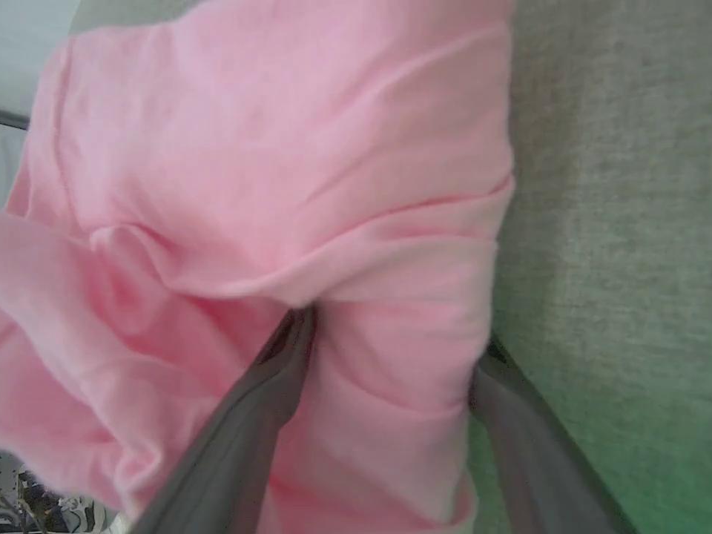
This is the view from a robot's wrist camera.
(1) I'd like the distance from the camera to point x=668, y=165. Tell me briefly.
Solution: Along the camera's viewing axis, point x=668, y=165 is 6 centimetres out.
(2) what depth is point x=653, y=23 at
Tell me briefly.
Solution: Relative to the camera, point x=653, y=23 sits at a depth of 6 centimetres.
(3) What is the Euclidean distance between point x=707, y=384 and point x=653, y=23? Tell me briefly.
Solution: The real-world distance between point x=707, y=384 and point x=653, y=23 is approximately 7 centimetres.
